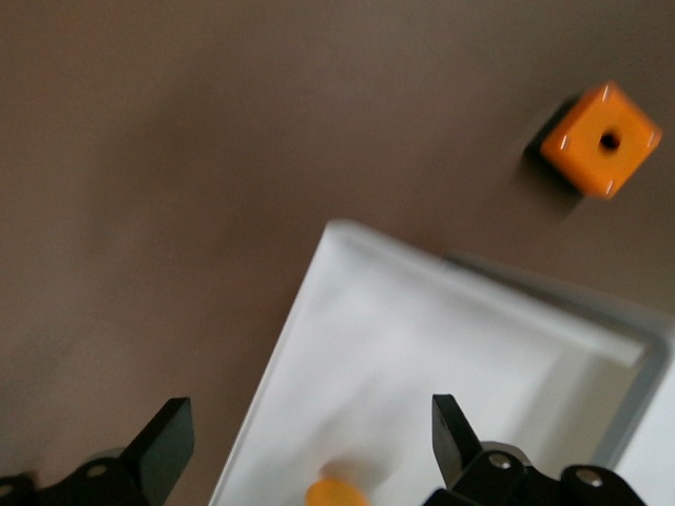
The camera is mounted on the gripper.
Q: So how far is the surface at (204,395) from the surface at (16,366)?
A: The straight-line distance between the surface at (204,395) and the surface at (16,366) is 202 millimetres.
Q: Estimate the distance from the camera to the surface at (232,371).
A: In this image, the depth of the surface at (232,371) is roughly 457 millimetres.
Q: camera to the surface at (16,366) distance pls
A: The picture puts the surface at (16,366) at a depth of 438 millimetres.
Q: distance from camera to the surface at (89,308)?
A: The surface at (89,308) has a depth from the camera of 434 millimetres.
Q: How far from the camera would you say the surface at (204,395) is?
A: The depth of the surface at (204,395) is 459 millimetres.
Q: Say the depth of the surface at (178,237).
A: The camera is separated from the surface at (178,237) by 429 millimetres.
